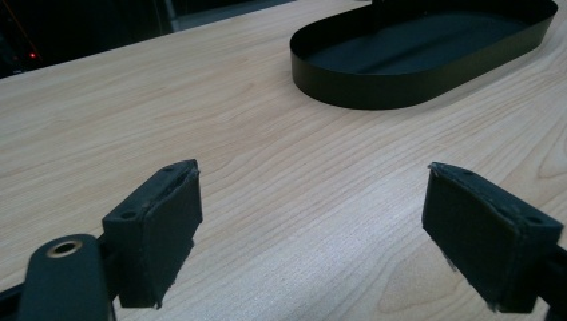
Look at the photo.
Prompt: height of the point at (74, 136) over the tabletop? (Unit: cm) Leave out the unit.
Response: 0.0

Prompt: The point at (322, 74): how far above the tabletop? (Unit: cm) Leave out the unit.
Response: 2.6

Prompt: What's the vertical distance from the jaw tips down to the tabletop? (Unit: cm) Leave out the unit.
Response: 5.1

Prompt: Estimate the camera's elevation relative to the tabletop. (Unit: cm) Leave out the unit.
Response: 13.2

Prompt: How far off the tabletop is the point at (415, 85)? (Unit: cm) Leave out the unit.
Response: 1.9

